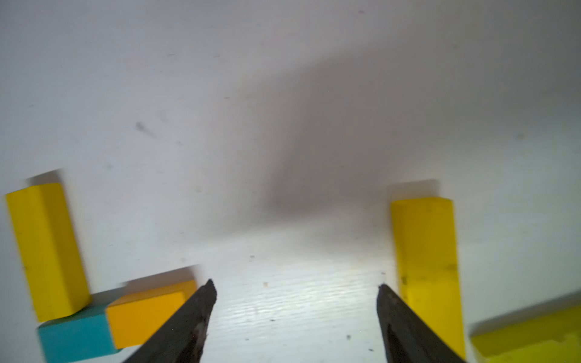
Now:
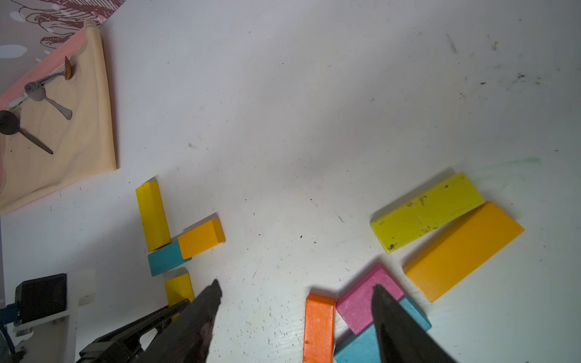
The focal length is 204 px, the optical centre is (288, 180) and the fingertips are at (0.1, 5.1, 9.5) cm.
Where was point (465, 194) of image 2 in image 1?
out of view
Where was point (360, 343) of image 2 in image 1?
out of view
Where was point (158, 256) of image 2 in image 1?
[60, 337]
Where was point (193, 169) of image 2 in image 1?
[144, 176]
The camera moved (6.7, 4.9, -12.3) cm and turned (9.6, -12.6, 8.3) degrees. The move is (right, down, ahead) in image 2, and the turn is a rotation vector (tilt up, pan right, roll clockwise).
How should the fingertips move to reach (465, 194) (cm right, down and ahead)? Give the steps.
In image 1: out of view, so can't triangulate
Depth ≈ 17.5 cm
Right of the camera = (x − centre x) × depth / focal length = (465 − 288) × 17.5 / 204 = 15.2 cm
Down from the camera = (y − centre y) × depth / focal length = (194 − 180) × 17.5 / 204 = 1.2 cm
From the fingertips = (right, down, depth) − fingertips = (15.2, 1.2, 17.5) − (0.1, 5.1, 9.5) = (15.1, -3.9, 8.0) cm
Would the fingertips close on that exact spot? no
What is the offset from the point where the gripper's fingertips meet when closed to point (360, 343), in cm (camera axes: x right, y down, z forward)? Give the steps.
In image 1: out of view, so can't triangulate
Depth ≈ 19.2 cm
Right of the camera ≈ 6.7 cm
Down from the camera ≈ 14.4 cm
From the fingertips = (right, down, depth) − fingertips = (6.7, 14.4, 19.2) − (0.1, 5.1, 9.5) = (6.6, 9.3, 9.7) cm
Would the fingertips close on that exact spot? no
